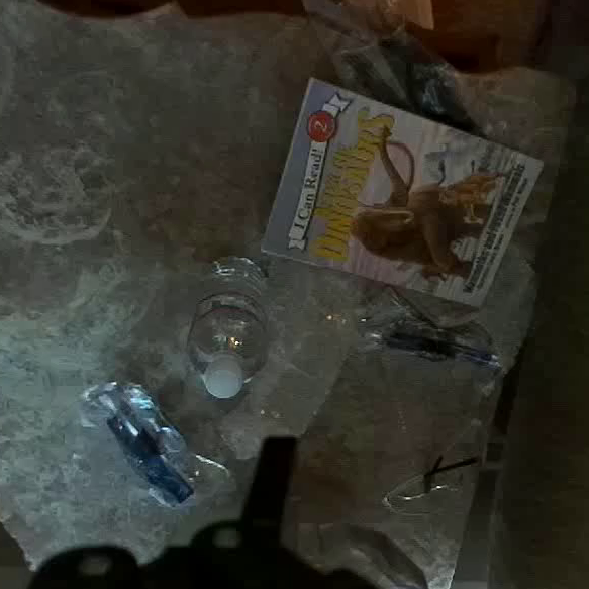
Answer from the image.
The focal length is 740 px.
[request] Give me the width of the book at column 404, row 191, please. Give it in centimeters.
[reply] Best guess: 15.1 centimeters.
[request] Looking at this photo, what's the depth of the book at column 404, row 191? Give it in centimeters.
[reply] Roughly 67.4 centimeters.
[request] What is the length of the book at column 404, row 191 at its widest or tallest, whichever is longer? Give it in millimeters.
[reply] close to 223 millimeters
